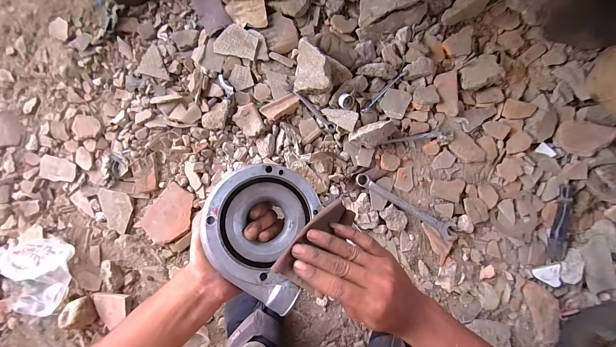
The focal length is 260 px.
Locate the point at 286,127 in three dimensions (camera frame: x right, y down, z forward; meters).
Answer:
(-0.043, -0.091, 0.516)

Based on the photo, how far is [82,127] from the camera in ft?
1.756

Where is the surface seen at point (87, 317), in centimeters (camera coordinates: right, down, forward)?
(-40.7, 26.6, 48.0)

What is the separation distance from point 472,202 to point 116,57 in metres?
0.784

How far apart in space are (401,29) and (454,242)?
0.427m

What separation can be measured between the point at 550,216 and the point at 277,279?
0.520 metres

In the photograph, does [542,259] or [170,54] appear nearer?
[542,259]

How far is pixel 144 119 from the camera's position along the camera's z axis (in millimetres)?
526

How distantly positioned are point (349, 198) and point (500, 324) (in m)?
0.346

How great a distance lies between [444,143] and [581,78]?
0.896 ft

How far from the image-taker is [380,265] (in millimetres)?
270

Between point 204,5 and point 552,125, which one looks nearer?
point 552,125

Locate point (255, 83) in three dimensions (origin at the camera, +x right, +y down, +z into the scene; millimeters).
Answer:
(-107, -185, 531)

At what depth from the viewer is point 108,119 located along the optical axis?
1.778 feet

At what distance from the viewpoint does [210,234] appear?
260mm

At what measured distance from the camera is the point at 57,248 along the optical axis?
1.639 feet

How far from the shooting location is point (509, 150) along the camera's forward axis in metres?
0.500

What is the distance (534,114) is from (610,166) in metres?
0.158

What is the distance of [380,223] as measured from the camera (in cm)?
51.0

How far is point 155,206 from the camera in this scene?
0.518 meters
